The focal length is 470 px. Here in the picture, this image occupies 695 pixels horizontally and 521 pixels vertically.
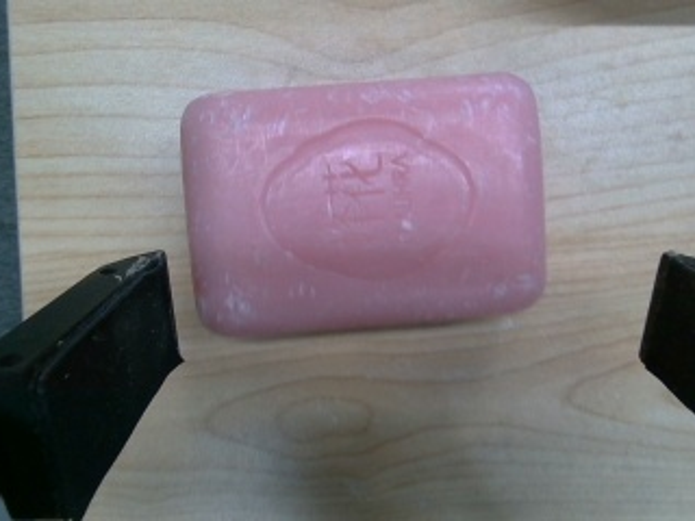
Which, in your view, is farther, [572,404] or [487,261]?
[572,404]

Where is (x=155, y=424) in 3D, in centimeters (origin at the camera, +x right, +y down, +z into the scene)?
(-5.1, 4.3, 12.4)

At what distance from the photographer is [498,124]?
95 millimetres

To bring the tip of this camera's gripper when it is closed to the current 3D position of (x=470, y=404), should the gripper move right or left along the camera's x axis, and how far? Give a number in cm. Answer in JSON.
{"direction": "right", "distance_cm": 2.0}

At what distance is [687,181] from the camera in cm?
12.4

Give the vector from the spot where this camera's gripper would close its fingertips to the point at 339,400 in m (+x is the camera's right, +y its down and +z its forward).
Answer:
(-0.015, 0.031, 0.012)

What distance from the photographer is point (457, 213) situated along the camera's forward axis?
0.096m

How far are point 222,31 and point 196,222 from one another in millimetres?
58

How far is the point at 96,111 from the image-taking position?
0.123 m

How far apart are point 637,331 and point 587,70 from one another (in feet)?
0.234

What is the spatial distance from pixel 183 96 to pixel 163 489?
104 millimetres

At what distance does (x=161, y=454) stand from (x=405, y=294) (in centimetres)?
8.0

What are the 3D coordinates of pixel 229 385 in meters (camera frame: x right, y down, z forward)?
(-0.031, 0.033, 0.124)

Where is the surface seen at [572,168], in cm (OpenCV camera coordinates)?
(6.0, -2.5, 12.4)

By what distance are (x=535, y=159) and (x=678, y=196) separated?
56 millimetres

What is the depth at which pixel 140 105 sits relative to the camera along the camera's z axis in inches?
4.85

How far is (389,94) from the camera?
0.096 meters

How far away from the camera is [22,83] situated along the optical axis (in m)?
0.123

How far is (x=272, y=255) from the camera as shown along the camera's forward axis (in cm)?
9.6

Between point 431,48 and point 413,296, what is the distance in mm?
69

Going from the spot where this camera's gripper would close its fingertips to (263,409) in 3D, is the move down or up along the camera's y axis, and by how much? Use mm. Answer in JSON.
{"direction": "down", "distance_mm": 33}

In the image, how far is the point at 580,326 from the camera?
0.409 ft

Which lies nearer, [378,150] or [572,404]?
[378,150]

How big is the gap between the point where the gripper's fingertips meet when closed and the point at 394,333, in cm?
1.7
